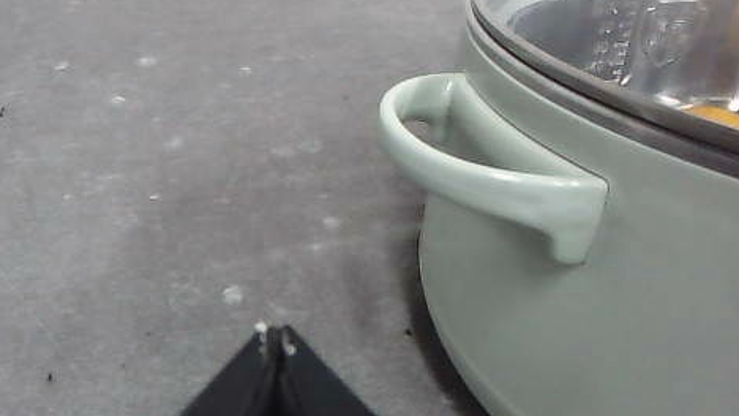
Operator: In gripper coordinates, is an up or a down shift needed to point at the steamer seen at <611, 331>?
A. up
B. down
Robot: B.
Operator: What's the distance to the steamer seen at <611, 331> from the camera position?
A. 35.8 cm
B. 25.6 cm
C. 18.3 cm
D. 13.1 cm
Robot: C.
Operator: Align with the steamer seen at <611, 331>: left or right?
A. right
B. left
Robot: A.
